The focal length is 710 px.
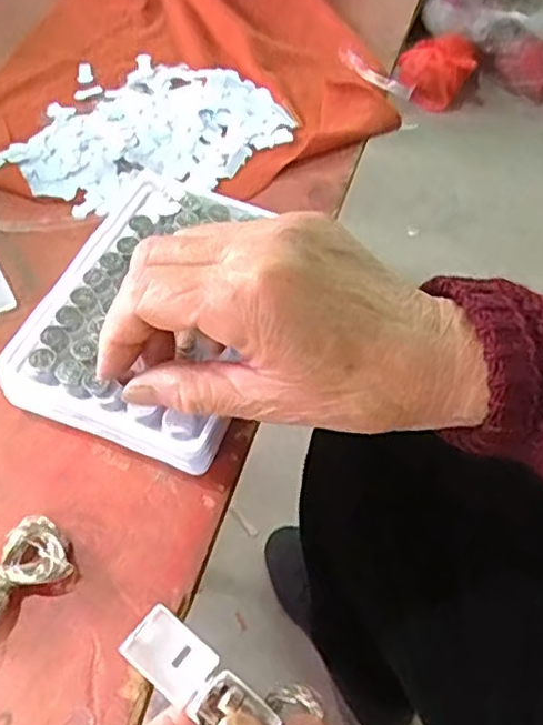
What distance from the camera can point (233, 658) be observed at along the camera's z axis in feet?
2.577

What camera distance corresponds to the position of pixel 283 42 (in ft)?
1.521

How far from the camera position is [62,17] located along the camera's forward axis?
18.92 inches

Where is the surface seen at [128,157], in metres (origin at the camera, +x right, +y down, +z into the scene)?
(-0.080, -0.115, 0.395)

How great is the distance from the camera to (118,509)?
289mm

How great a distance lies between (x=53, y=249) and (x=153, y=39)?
0.609 feet

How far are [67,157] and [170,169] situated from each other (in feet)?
0.189

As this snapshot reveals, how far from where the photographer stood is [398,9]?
50.9 centimetres

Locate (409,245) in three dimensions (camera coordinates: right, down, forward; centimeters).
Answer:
(21.9, -18.6, 113.9)

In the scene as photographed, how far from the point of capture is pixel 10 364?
0.293 meters

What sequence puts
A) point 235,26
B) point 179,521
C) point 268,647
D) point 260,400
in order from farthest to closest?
1. point 268,647
2. point 235,26
3. point 179,521
4. point 260,400

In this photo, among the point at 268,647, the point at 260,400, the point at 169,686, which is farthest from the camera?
the point at 268,647

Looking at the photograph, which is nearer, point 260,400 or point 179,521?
point 260,400

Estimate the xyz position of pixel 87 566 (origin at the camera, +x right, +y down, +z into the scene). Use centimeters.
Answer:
(-7.1, 7.9, 27.4)

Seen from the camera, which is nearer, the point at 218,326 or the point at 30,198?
the point at 218,326

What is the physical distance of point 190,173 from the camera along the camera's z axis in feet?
1.291

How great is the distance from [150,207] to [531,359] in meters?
0.189

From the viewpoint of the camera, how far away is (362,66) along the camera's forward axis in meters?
0.448

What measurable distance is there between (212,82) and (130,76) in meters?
0.052

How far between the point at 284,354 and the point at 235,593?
24.95 inches

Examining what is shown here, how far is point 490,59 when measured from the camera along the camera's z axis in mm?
1284

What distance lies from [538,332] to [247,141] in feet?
0.715

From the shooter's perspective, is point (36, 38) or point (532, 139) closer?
point (36, 38)
